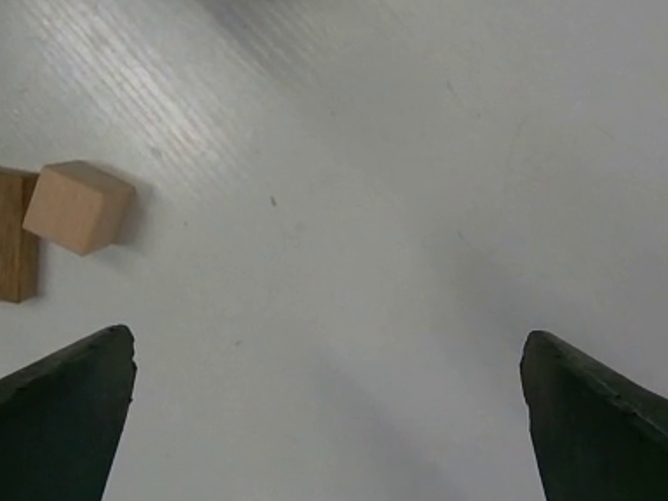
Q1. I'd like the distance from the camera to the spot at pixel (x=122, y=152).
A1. I'd estimate 309 mm.

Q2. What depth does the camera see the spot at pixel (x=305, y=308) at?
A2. Around 312 mm.

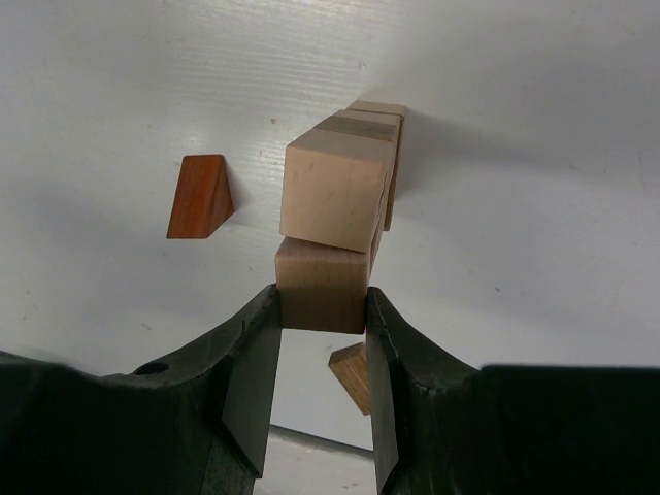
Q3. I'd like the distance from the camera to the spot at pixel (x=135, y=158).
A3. I'd estimate 282 mm.

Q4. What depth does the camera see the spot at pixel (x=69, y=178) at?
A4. Around 300 mm.

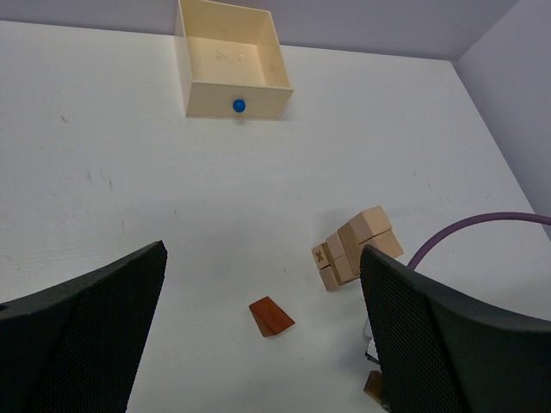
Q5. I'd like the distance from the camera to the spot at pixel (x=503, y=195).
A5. I'd estimate 692 mm.

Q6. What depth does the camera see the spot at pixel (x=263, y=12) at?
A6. Around 543 mm.

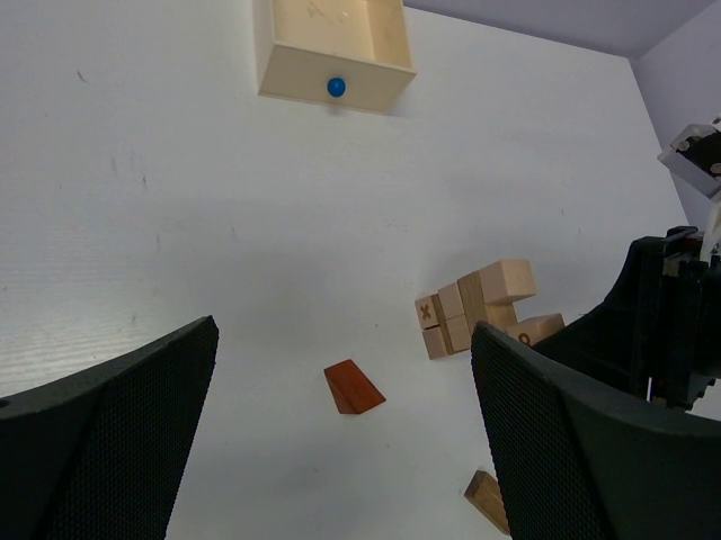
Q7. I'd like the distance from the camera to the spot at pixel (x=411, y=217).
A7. I'd estimate 490 mm.

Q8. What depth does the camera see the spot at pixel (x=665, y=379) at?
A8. Around 238 mm.

